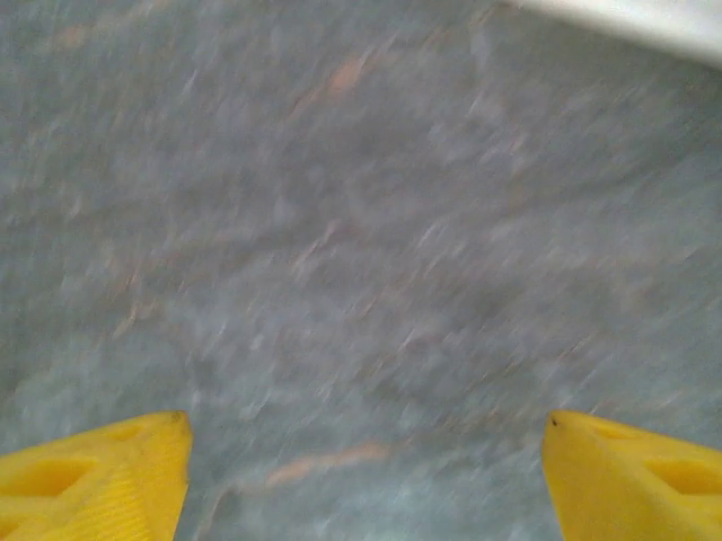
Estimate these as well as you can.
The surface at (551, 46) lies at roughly 18.6 cm from the camera.
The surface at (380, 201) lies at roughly 19.5 cm from the camera.
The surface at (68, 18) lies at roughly 24.7 cm from the camera.
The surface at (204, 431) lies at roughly 20.0 cm from the camera.
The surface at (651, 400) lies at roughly 16.3 cm from the camera.
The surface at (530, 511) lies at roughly 16.7 cm from the camera.
